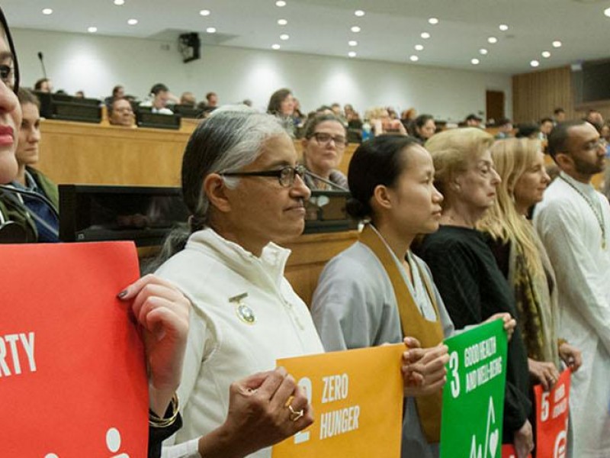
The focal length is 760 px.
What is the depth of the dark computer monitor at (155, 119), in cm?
669.1
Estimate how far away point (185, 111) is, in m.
9.211
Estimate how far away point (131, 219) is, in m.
2.125
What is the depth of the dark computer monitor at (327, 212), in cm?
282.4
